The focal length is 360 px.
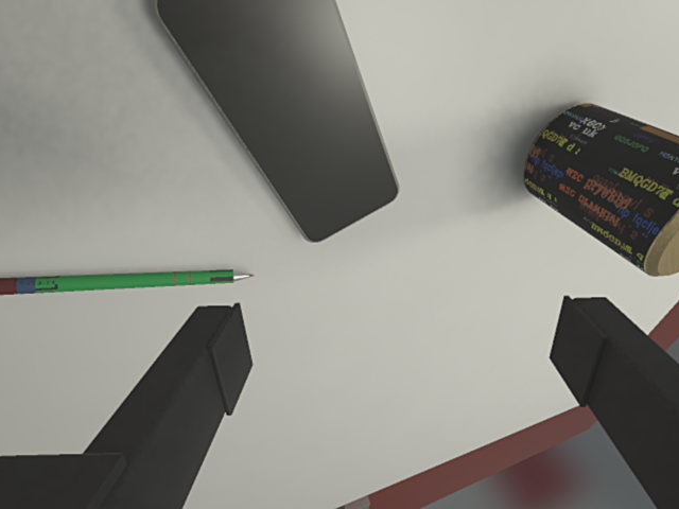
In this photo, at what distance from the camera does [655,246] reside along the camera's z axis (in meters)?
0.176

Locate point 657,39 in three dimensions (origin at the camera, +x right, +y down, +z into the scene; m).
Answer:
(0.218, -0.147, 0.226)

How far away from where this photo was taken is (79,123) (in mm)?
163

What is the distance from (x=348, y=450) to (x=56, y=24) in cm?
47.0

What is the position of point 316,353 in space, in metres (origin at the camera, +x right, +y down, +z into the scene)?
(-0.018, 0.085, 0.313)

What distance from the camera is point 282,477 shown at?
438 mm

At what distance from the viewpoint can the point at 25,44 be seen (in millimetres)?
143

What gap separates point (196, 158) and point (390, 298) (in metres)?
0.182

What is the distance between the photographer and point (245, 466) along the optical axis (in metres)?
0.389

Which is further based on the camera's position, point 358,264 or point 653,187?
point 358,264

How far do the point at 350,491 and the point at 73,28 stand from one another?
2.015ft

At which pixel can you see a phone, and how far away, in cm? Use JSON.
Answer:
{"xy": [290, 103], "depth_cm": 17.4}

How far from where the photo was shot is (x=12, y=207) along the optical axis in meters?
0.175

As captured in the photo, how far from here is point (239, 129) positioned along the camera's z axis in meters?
0.175

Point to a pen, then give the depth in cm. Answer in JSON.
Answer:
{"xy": [107, 281], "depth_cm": 20.3}

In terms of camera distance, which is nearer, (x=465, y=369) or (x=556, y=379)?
(x=465, y=369)

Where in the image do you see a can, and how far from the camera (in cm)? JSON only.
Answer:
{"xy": [640, 187], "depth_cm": 18.0}

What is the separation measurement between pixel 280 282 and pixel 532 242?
231 millimetres

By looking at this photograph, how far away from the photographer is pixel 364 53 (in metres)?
0.178

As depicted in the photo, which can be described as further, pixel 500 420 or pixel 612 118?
pixel 500 420
